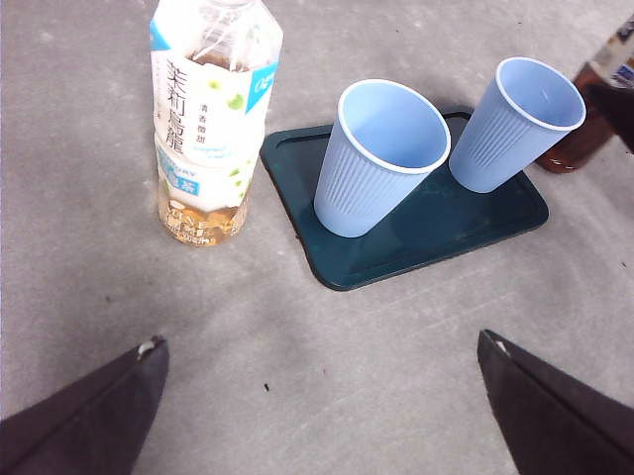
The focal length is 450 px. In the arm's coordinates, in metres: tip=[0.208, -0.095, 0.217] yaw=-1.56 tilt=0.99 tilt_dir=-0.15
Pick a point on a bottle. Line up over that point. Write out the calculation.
Bottle: at (216, 48)
Where the gripper would land: (252, 464)
Gap right in the picture ≈ -0.048 m
Gap up in the picture ≈ 0.146 m
Picture right, in the arm's axes = (cos(yaw), sin(yaw)) = (cos(-1.56), sin(-1.56)) = (0.011, -1.000)
Picture up, in the arm's axes = (-sin(yaw), cos(yaw)) = (1.000, 0.011)
Move = gap right × picture right + gap up × picture up = -0.048 × (0.011, -1.000) + 0.146 × (1.000, 0.011) = (0.145, 0.050) m
New position = tip + move = (0.208, -0.095) + (0.145, 0.050) = (0.353, -0.045) m
Distance to move = √(0.145² + 0.050²) = 0.153 m
Lined up already (within 0.02 m)? 0.153 ≥ 0.02, so no
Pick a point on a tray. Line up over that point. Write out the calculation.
Tray: at (443, 222)
Where the gripper would land: (252, 464)
Gap right in the picture ≈ 0.158 m
Gap up in the picture ≈ 0.207 m
Picture right, in the arm's axes = (cos(yaw), sin(yaw)) = (cos(-1.56), sin(-1.56)) = (0.011, -1.000)
Picture up, in the arm's axes = (-sin(yaw), cos(yaw)) = (1.000, 0.011)
Move = gap right × picture right + gap up × picture up = 0.158 × (0.011, -1.000) + 0.207 × (1.000, 0.011) = (0.209, -0.156) m
New position = tip + move = (0.208, -0.095) + (0.209, -0.156) = (0.417, -0.251) m
Distance to move = √(0.209² + (-0.156)²) = 0.261 m
Lined up already (within 0.02 m)? 0.261 ≥ 0.02, so no
